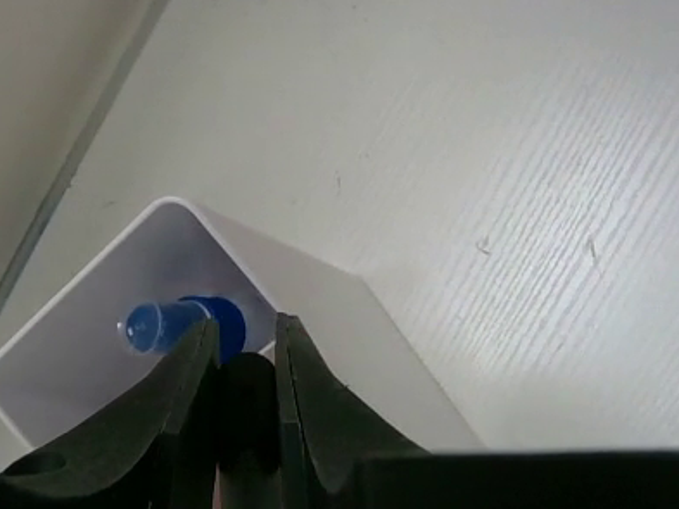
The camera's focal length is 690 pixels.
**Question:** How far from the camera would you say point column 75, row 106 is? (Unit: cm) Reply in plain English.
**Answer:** The estimated depth of point column 75, row 106 from the camera is 40.0 centimeters.

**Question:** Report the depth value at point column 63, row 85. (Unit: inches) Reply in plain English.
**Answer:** From the lens, point column 63, row 85 is about 15.2 inches away.

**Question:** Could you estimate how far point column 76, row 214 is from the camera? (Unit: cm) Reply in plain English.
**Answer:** Point column 76, row 214 appears at a camera distance of 38.9 centimeters.

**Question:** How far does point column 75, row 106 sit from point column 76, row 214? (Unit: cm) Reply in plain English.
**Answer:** The real-world distance between point column 76, row 214 and point column 75, row 106 is approximately 6.8 centimeters.

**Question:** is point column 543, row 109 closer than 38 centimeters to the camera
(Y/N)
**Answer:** Y

